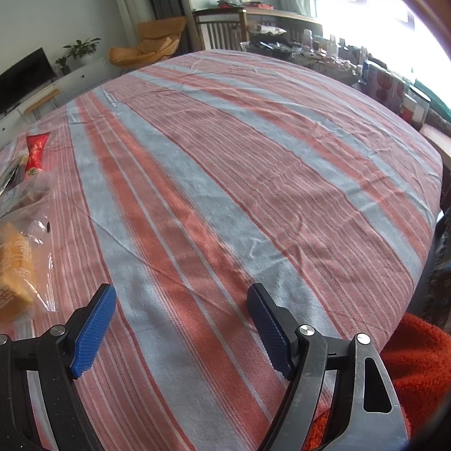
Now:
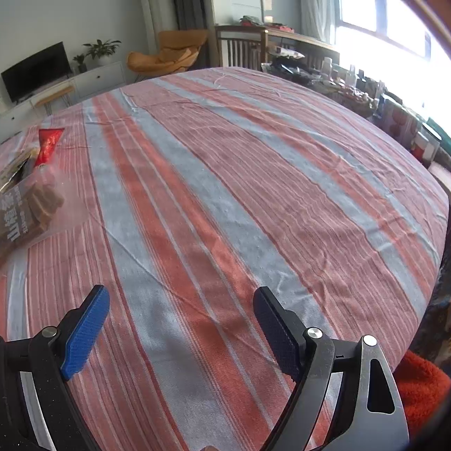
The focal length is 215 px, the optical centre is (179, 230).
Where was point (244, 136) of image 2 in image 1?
[217, 115]
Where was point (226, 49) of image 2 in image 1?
[207, 33]
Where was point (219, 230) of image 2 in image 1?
[192, 205]
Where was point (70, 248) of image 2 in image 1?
[62, 239]
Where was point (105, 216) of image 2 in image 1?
[90, 206]
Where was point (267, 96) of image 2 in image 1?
[243, 73]
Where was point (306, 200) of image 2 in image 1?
[279, 168]
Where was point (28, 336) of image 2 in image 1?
[30, 323]
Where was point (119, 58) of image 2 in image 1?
[100, 55]
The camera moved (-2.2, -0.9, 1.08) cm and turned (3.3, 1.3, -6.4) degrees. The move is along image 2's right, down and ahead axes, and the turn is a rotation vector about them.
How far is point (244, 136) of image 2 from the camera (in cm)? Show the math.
In image 1: (217, 115)
Lens distortion: too large to triangulate
Depth ≈ 23.8 cm
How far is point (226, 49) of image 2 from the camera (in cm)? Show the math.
In image 1: (207, 33)
Lens distortion: too large to triangulate
Depth ≈ 165.2 cm
